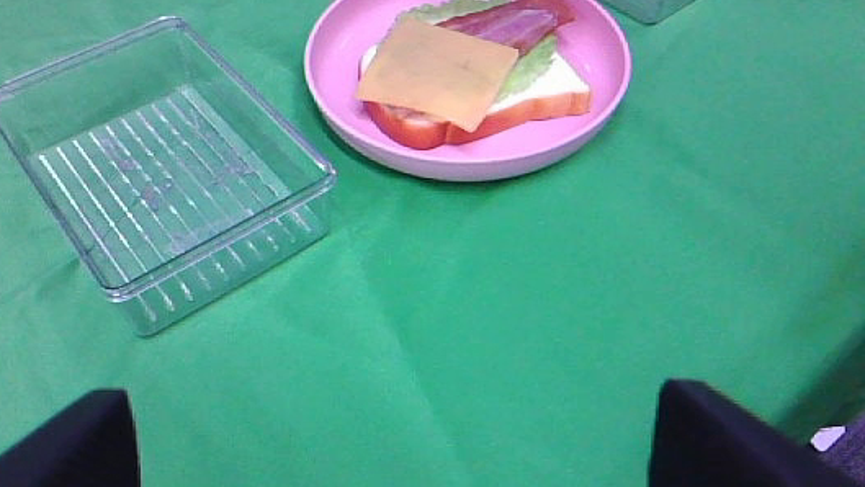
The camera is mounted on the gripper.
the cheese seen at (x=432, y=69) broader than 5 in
No.
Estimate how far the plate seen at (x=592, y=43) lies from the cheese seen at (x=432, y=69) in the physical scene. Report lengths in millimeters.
113 mm.
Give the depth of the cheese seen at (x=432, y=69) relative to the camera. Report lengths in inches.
20.5 in.
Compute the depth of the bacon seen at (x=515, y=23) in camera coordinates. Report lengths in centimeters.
54.5 cm.
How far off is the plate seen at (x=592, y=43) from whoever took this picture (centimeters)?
54.3 cm.
